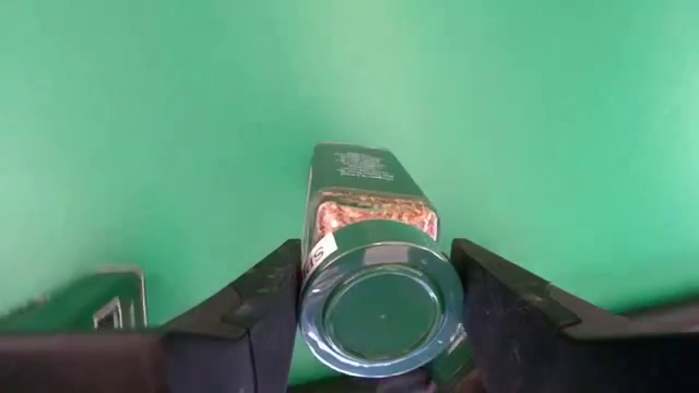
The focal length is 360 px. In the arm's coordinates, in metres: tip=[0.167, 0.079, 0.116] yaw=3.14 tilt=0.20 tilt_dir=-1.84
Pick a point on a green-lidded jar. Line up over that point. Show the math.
Green-lidded jar: pixel (382, 294)
Spot straight below the gripper: (383, 257)
Gap right in the picture ≈ -0.003 m
Gap up in the picture ≈ -0.001 m
Picture right, in the arm's axes = (cos(yaw), sin(yaw)) = (cos(3.14), sin(3.14)) = (-1.000, 0.002)
Picture up, in the arm's axes = (-sin(yaw), cos(yaw)) = (-0.002, -1.000)
Move = gap right × picture right + gap up × picture up = -0.003 × (-1.000, 0.002) + (-0.001) × (-0.002, -1.000) = (0.003, 0.001) m
Target = tip + move = (0.167, 0.079) + (0.003, 0.001) = (0.170, 0.080) m
Distance to move = √(0.003² + 0.001²) = 0.003 m
Lined up to begin with (within 0.02 m)? 0.003 < 0.02, so yes
